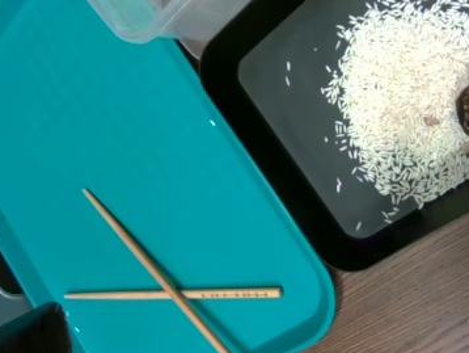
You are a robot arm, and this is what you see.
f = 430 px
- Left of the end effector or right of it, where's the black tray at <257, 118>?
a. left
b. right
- a
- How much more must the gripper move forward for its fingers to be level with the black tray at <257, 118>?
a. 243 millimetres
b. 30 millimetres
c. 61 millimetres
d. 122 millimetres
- a
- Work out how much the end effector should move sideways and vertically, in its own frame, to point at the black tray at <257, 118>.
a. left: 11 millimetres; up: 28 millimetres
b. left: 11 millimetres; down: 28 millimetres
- b
